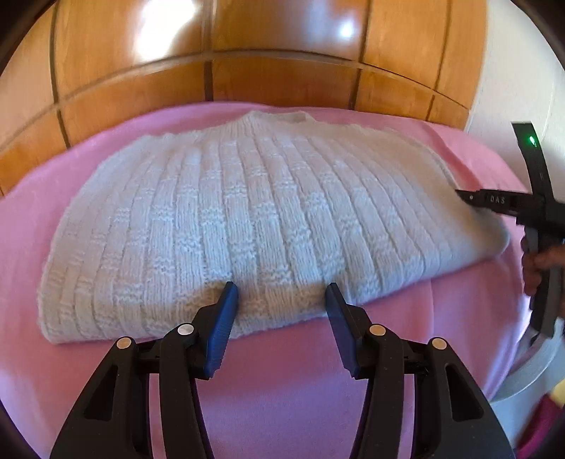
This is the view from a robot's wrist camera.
- Along the viewing direction, how far away is the white knitted sweater at (226, 219) in centimetres? Answer in JSON.
- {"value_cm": 14.5}
- Quick one: depth of the wooden panelled wall at (247, 70) in centimetres? Answer in JSON.
- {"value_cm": 39.6}
- Order the spot at pixel (363, 169) and the spot at pixel (341, 386) by distance to the camera: which is closest? Answer in JSON.
- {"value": "spot at pixel (341, 386)"}
- The spot at pixel (291, 77) vs the spot at pixel (273, 352): how much deeper into the scene is the first in centimetres? Answer in JSON.
- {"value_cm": 31.2}
- Using depth, how far is the spot at pixel (341, 386) from the wooden panelled wall at (247, 70) in centimetres? Answer in JSON.
- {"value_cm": 57.9}
- depth of the spot at pixel (389, 216)
Use centimetres. Answer in JSON.
- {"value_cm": 15.5}
